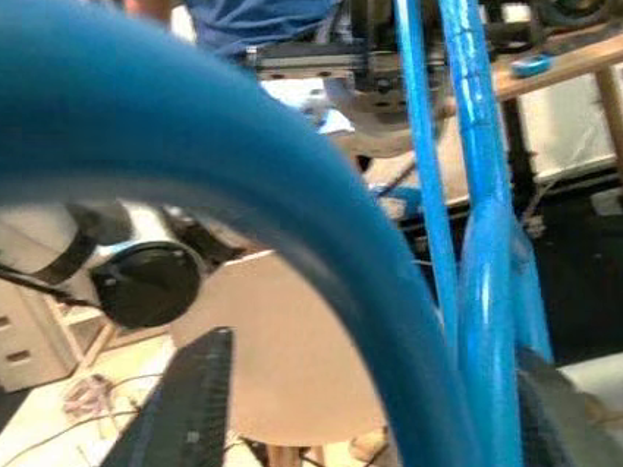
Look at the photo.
Input: please estimate depth for the point at 170,100
1. 2.9 centimeters 2. 5.4 centimeters
Output: 2
Input: Distance of the point at 436,371 from the lens?
1. 6.7 centimeters 2. 3.1 centimeters
Output: 1
Input: In this picture, how far from the camera is the point at 554,66?
1. 103.9 centimeters 2. 64.2 centimeters 3. 271.8 centimeters 4. 168.0 centimeters
Output: 1
Input: the depth at the point at 179,289?
1. 39.8 centimeters 2. 84.3 centimeters
Output: 1
Input: Hey, which is nearer the camera, the point at 191,47 or the point at 53,227?
1. the point at 191,47 2. the point at 53,227
Output: 1
Input: How far apart are the point at 339,106 and the point at 170,100 in real space, point to point?
1. 50.3 centimeters 2. 88.8 centimeters 3. 28.5 centimeters 4. 16.2 centimeters
Output: 3
Input: Is the camera more than 70 centimeters away from the point at 339,106?
1. Yes 2. No
Output: 2
Input: how far the point at 191,47 from the point at 53,227
1. 55.4 centimeters 2. 93.0 centimeters 3. 33.0 centimeters 4. 19.7 centimeters
Output: 3
